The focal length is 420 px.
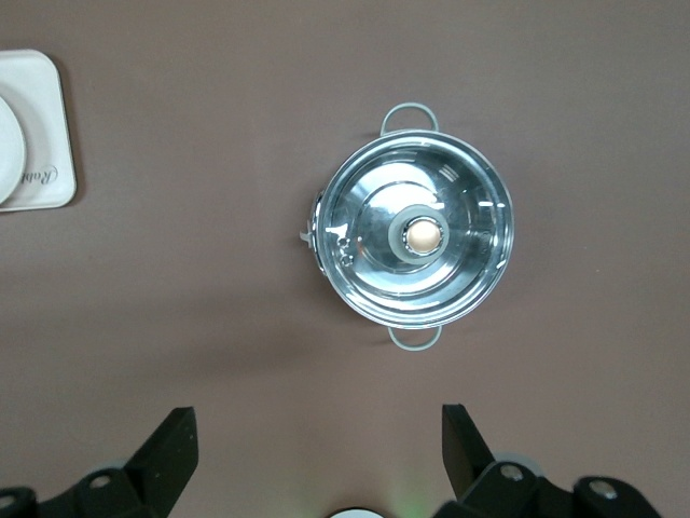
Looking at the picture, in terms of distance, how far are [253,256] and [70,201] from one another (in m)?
0.29

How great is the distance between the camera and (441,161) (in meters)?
0.55

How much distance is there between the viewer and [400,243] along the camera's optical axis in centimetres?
47.5

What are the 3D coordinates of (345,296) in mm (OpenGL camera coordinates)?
(-3, -45, -527)

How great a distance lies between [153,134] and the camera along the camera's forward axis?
2.010 ft

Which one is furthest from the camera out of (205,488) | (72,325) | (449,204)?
(205,488)

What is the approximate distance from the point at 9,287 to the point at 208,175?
357 millimetres

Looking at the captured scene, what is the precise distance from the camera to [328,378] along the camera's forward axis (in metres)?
0.67

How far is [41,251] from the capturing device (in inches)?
24.86

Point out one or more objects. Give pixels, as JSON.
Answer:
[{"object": "glass lid", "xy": [416, 239]}]

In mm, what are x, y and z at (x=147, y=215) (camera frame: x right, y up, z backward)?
(-304, 69, -629)

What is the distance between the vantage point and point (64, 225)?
0.63 metres

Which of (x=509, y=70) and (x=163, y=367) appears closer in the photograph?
(x=509, y=70)

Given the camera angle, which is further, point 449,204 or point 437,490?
point 437,490

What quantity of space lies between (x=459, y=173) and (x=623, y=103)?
0.30 m

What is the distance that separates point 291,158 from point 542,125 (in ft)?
1.25

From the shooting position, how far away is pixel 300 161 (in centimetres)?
62.3

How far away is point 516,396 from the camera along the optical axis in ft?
2.23
